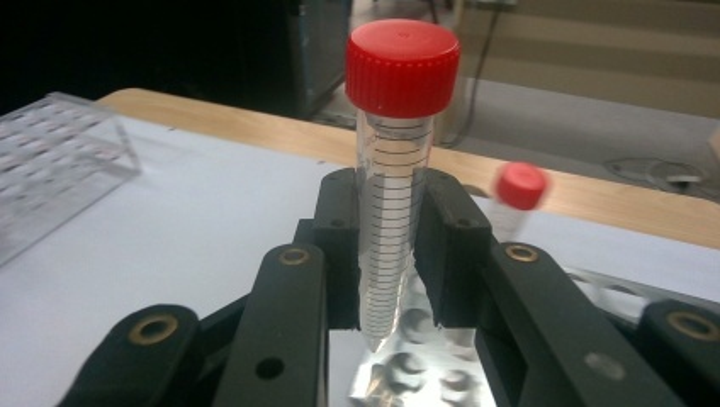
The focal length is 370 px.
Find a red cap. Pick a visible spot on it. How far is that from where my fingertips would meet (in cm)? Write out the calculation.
Where the fingertips would meet: at (388, 225), depth ~ 11.2 cm
Red cap: at (403, 51), depth ~ 5.5 cm
Ahead = object depth - fingertip depth = 5.5 - 11.2 = -5.7 cm
Right of the fingertips ~ -0.2 cm
Down from the fingertips ~ -2.9 cm
Total distance = sqrt(ahead**2 + right**2 + down**2) = sqrt((-5.7)**2 + (-0.2)**2 + (-2.9)**2) = 6.4 cm
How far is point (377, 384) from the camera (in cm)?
15.0
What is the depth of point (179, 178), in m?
0.37
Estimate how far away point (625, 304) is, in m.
0.18
